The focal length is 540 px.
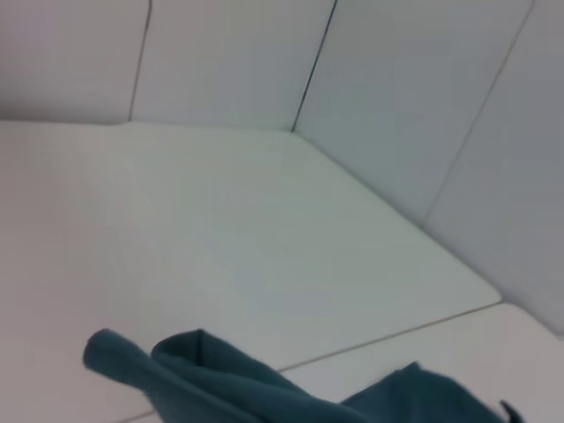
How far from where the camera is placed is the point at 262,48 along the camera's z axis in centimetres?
104.0

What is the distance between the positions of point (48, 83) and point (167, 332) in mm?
511

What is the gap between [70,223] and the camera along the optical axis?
654 mm

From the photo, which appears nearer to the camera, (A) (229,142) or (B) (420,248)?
(B) (420,248)

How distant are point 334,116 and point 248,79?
0.193 m

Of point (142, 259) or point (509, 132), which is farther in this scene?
point (509, 132)

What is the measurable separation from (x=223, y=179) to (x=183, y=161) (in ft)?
0.243

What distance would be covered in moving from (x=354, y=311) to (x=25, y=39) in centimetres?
61.5

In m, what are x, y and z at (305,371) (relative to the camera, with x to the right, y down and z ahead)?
(0.030, 0.163, 0.561)

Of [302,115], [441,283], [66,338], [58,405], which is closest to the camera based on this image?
[58,405]

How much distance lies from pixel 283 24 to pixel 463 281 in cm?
58.1

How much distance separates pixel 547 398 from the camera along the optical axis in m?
0.655

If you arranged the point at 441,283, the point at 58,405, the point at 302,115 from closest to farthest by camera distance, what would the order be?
the point at 58,405, the point at 441,283, the point at 302,115

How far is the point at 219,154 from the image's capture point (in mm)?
971

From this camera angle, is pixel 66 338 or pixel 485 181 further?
pixel 485 181

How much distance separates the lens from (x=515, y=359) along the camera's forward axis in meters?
0.707

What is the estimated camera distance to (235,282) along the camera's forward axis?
25.76 inches

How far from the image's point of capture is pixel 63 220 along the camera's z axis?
0.655 m

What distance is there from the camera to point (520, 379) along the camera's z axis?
0.672 metres

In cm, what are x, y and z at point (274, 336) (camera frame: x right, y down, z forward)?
(-0.2, 13.4, 59.2)

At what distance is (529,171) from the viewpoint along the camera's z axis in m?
0.821

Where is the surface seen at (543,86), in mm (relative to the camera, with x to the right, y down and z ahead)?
(392, -189, 796)

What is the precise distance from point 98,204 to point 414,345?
17.35 inches
